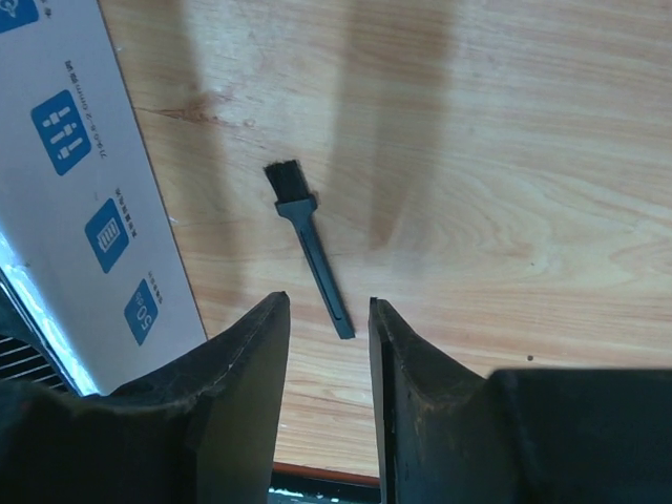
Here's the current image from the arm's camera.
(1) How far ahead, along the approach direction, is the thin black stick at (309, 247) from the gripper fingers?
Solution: 0.7in
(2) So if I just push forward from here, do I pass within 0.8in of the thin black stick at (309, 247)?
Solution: yep
